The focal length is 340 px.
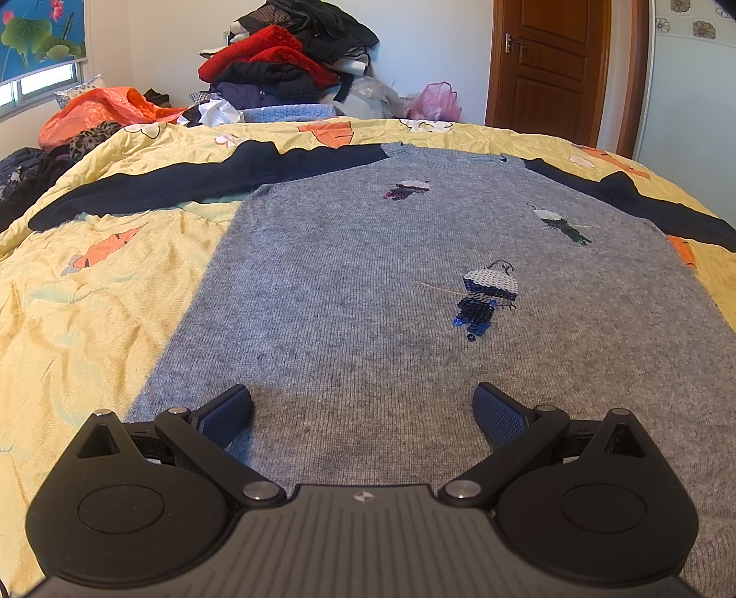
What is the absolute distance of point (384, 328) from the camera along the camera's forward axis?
173 mm

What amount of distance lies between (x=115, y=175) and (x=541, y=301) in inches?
20.83

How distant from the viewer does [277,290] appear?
19.6cm

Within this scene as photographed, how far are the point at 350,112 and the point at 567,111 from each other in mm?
1563

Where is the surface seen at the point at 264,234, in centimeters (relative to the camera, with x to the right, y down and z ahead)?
(-7.3, -5.3, 24.6)

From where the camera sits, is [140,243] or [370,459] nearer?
[370,459]

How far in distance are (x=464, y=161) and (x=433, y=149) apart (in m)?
0.06

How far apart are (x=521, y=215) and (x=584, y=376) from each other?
18.6 cm

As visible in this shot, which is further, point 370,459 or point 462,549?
point 370,459

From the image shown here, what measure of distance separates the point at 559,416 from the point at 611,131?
2685mm

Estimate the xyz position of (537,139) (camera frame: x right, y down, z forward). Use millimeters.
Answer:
(350, -332, 565)

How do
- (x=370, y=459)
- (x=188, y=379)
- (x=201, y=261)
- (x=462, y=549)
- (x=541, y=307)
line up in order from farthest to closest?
1. (x=201, y=261)
2. (x=541, y=307)
3. (x=188, y=379)
4. (x=370, y=459)
5. (x=462, y=549)

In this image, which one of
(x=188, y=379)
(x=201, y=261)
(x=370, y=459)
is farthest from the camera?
(x=201, y=261)

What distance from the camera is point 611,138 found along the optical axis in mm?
1744

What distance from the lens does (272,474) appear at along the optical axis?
114 mm

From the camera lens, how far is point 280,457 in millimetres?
119

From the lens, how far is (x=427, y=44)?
170.3 cm

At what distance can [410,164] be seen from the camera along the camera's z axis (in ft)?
1.28

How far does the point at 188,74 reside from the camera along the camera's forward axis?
6.071ft

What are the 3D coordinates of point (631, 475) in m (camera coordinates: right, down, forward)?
(0.058, 0.037, 0.050)

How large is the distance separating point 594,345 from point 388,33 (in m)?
2.32

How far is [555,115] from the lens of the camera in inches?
72.60

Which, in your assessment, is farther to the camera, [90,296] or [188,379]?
[90,296]
